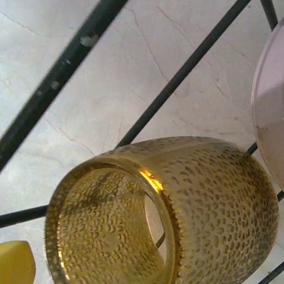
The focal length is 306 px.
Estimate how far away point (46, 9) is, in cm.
20.5
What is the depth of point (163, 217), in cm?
8.1
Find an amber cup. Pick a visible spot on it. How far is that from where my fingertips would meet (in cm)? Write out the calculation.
Where the fingertips would meet: pixel (183, 256), depth: about 9.3 cm
Amber cup: pixel (167, 233), depth: about 8.0 cm
Forward = object depth - fingertip depth = 8.0 - 9.3 = -1.3 cm
Right of the fingertips: about -0.5 cm
Down from the fingertips: about -1.1 cm
Distance = sqrt(forward^2 + right^2 + down^2) = sqrt((-1.3)^2 + (-0.5)^2 + (-1.1)^2) = 1.8 cm
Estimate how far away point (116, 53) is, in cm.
19.2
